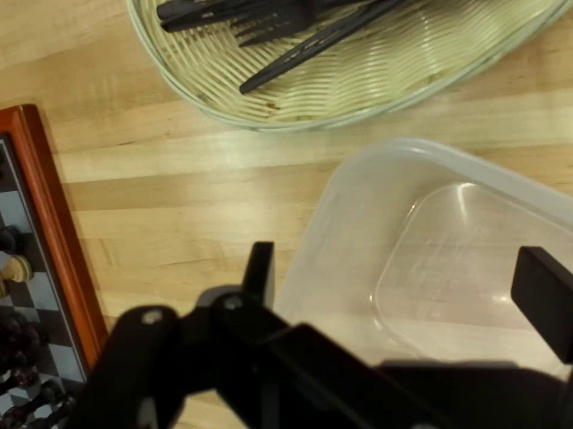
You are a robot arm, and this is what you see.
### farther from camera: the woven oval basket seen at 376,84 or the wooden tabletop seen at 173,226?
the wooden tabletop

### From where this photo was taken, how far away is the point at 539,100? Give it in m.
0.210 meters

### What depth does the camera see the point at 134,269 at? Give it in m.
0.396 meters

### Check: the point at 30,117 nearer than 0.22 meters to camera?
no

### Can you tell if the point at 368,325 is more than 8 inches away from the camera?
yes

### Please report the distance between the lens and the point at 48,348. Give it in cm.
46.7 centimeters

